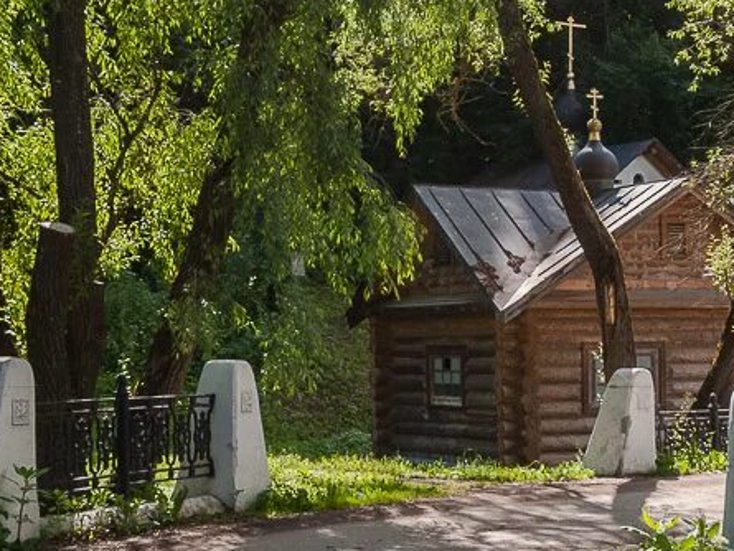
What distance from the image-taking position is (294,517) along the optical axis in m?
13.0

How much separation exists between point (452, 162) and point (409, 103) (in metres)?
27.2

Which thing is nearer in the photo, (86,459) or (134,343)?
(86,459)

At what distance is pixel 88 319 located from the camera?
14085 millimetres

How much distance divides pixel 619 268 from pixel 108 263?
25.7 ft

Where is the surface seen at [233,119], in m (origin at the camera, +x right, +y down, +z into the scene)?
(-1.24, -1.46, 14.05)

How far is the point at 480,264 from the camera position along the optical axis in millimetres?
25090

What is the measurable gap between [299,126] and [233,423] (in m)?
2.91

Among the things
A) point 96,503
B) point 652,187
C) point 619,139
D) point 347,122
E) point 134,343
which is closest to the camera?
point 96,503

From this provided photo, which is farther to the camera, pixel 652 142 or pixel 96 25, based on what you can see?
pixel 652 142

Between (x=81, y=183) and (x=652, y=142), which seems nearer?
(x=81, y=183)

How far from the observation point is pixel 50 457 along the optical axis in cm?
1231

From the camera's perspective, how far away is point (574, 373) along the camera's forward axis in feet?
81.6

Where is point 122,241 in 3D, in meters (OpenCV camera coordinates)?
(-2.53, -0.36, 15.83)

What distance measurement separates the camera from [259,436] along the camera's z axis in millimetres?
13617

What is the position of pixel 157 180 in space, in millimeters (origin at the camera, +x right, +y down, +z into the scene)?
(-2280, -1044, 16588)

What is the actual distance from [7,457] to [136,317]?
21275mm

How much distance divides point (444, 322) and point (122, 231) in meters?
11.4

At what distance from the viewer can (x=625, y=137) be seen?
4202 centimetres

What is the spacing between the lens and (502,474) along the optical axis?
17714mm

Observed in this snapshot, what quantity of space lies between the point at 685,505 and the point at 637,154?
70.2ft

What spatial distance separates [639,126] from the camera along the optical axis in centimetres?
4195

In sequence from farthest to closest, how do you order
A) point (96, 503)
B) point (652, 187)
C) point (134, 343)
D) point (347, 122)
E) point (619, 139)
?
point (619, 139)
point (134, 343)
point (652, 187)
point (347, 122)
point (96, 503)
